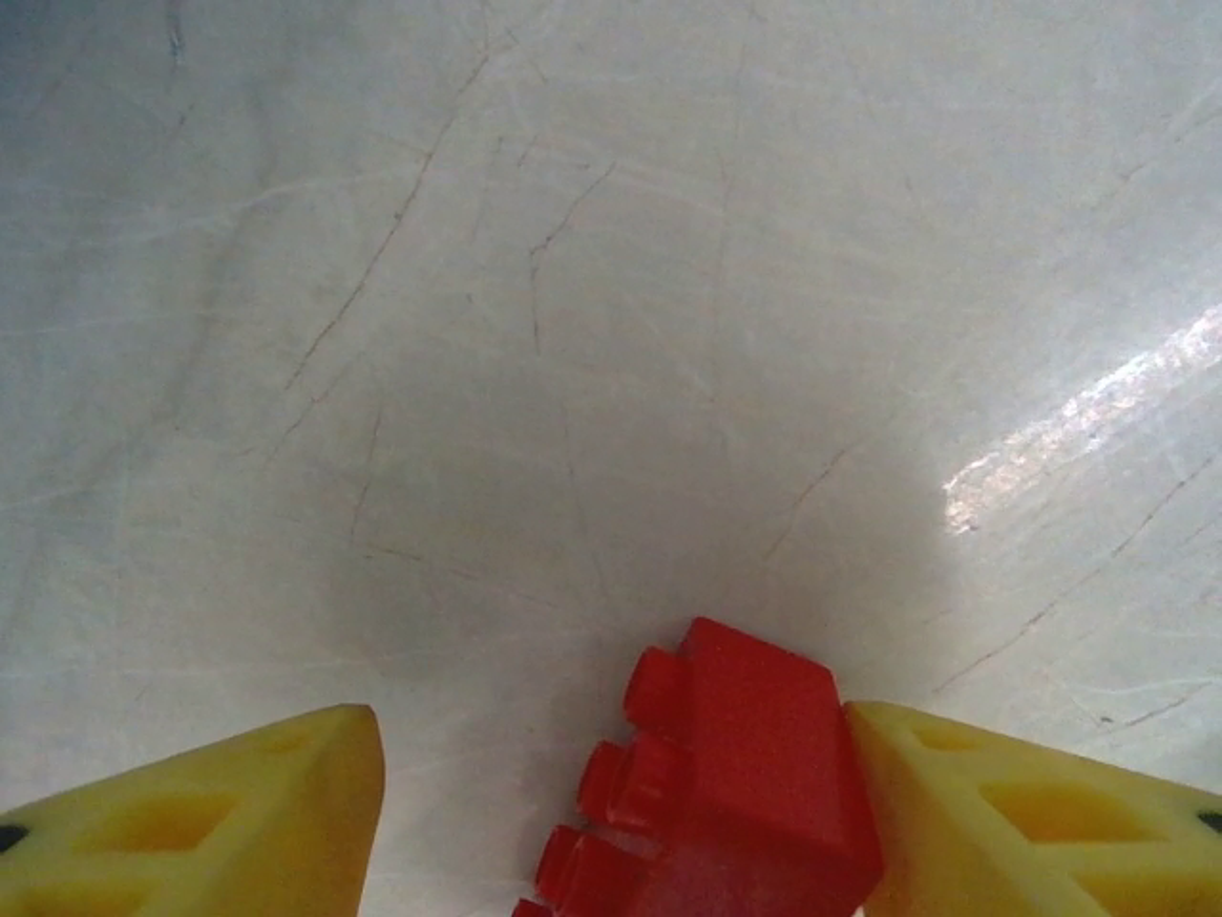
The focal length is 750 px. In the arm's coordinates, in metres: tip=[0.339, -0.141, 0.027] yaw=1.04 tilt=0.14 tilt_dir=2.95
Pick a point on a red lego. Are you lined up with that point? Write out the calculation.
Red lego: at (736, 774)
Going straight down, the gripper lands at: (606, 744)
Gap right in the picture ≈ 0.014 m
Gap up in the picture ≈ 0.008 m (measured parallel to the ground, though from here the point appears below the landing spot)
Picture right, in the arm's axes = (cos(yaw), sin(yaw)) = (cos(1.04), sin(1.04)) = (0.506, 0.862)
Picture up, in the arm's axes = (-sin(yaw), cos(yaw)) = (-0.862, 0.506)
Move = gap right · picture right + gap up · picture up = 0.014 · (0.506, 0.862) + 0.008 · (-0.862, 0.506) = (0.000, 0.016) m
New position = tip + move = (0.339, -0.141) + (0.000, 0.016) = (0.339, -0.125) m
Length of the move = √(0.000² + 0.016²) = 0.016 m
Lined up (within 0.02 m)? 0.016 < 0.02, so yes
